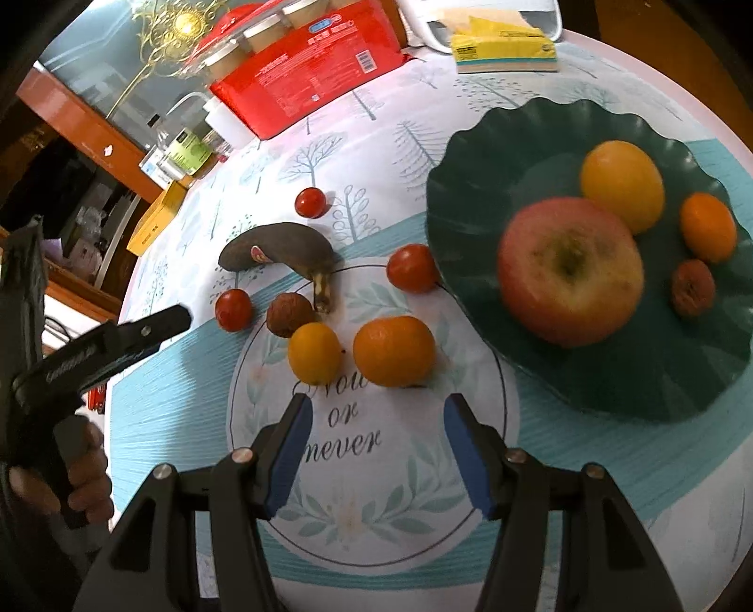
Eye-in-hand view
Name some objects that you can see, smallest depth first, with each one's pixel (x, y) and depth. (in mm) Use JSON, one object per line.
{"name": "red apple", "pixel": [570, 270], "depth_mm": 84}
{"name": "yellow orange fruit", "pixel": [399, 351], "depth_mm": 126}
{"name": "red cherry tomato", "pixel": [412, 268], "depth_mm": 153}
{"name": "yellow orange fruit", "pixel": [315, 350], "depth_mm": 154}
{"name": "brown lychee", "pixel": [287, 312], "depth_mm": 176}
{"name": "dark brown banana", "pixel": [302, 248], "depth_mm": 192}
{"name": "red cherry tomato", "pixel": [234, 308], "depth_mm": 204}
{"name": "red cherry tomato", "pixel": [311, 203], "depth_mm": 222}
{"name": "yellow box", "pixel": [165, 208], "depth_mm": 443}

